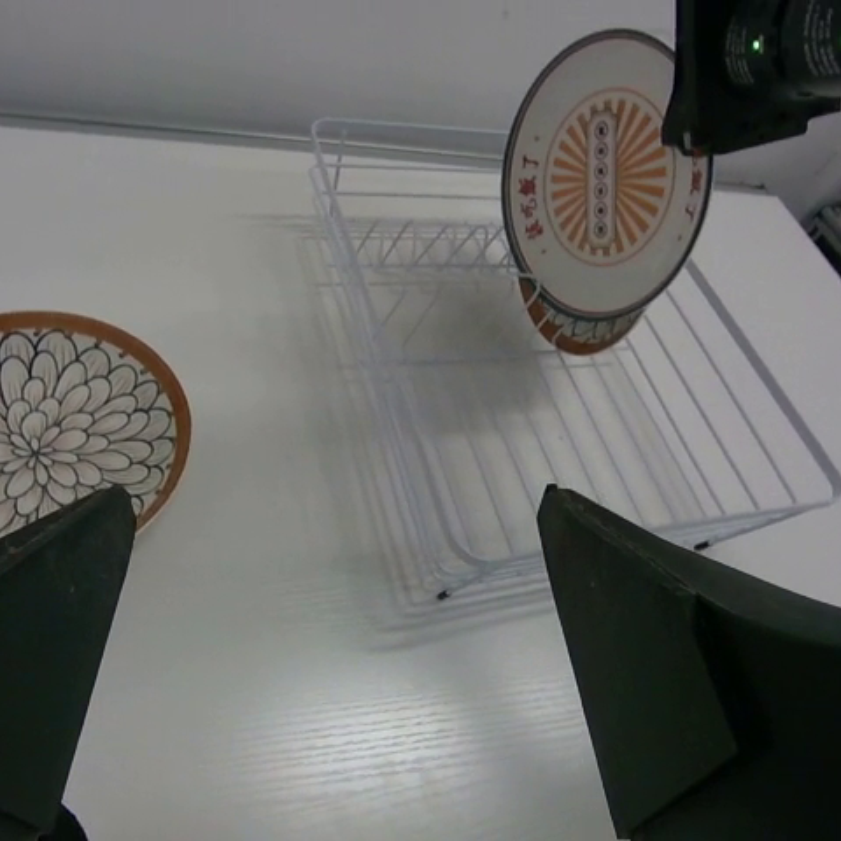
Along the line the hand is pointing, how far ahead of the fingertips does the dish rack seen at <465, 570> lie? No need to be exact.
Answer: Approximately 15 centimeters.
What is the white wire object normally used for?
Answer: It is normally used to hold dishes while they drain and dry.
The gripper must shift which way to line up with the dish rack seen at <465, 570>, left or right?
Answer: The answer is right.
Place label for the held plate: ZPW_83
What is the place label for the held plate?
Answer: ZPW_83
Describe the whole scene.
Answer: A white wire rack stands on a white table, with a black gripper at the upper right holding a plate with an orange sunburst design over it. Another plate is partly visible behind the held one, and a brown-rimmed plate with a petal pattern lies on the table to the left. Large dark gripper jaws fill the lower corners of the view.
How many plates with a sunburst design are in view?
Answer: There is one plate with a sunburst design.
